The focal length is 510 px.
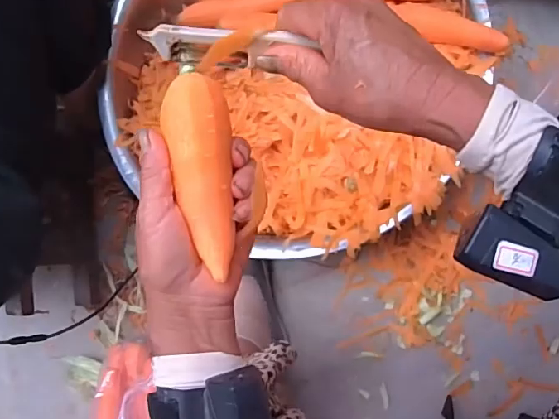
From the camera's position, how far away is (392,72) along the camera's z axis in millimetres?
256

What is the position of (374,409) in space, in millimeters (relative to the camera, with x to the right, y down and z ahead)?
(149, 304, 728)

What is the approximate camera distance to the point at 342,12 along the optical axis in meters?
0.265

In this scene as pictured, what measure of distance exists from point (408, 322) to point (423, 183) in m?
0.238

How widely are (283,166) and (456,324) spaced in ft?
1.136

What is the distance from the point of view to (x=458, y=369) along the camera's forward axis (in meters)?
0.697

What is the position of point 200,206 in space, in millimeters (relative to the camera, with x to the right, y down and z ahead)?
(-49, -2, 313)

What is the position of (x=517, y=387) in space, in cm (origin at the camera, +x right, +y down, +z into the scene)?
(36.3, 26.3, 67.4)

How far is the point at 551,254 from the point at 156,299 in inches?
9.38

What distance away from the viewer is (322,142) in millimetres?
599

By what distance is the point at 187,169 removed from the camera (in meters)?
0.311

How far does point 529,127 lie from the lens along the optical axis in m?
0.234

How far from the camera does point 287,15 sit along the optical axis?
0.937 feet

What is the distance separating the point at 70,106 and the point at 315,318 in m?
0.598

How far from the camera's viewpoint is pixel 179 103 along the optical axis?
308mm

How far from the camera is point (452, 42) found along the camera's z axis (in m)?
0.579
